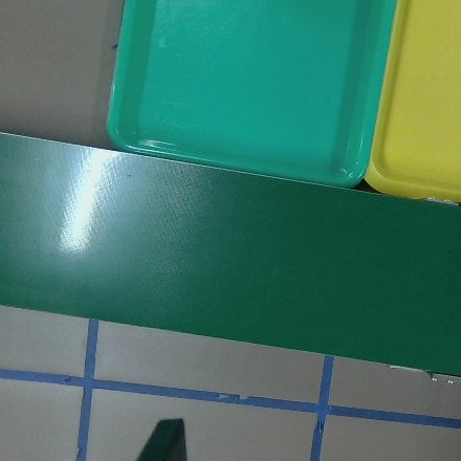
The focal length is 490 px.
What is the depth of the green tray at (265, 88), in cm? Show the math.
Actual span ≈ 24.8 cm
Opposite edges: (118, 56), (378, 94)
Span in pixels = √((378 - 118)² + (94 - 56)²) = 263 px
Depth = focal length × actual span / span in pixels = 490 × 24.8 / 263 = 46.2 cm
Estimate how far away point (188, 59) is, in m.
0.48
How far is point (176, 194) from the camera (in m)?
0.43
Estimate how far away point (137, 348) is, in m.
0.50
